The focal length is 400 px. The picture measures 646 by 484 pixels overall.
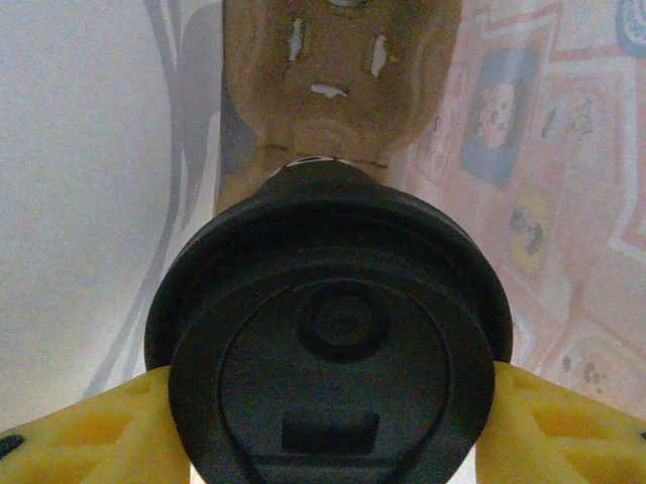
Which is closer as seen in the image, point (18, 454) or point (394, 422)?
point (18, 454)

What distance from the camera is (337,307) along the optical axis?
0.248 ft

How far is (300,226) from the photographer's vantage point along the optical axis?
78 mm

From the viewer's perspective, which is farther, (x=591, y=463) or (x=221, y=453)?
(x=221, y=453)

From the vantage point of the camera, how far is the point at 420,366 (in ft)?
0.257

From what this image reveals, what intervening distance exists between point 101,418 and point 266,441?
33mm

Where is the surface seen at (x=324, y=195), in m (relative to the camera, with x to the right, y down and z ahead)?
(0.000, -0.009, 0.077)

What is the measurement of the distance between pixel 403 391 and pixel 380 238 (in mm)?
32

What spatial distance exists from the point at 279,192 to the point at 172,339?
40 millimetres

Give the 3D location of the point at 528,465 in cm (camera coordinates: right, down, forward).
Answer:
(3.5, 3.8, 6.6)

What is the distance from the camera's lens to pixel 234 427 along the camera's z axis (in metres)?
0.082

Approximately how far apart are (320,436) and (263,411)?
0.55 inches

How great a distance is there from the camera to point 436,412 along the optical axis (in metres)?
0.082

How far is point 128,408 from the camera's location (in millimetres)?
73

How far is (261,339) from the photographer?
76 mm

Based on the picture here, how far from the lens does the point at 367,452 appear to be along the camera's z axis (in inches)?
3.37
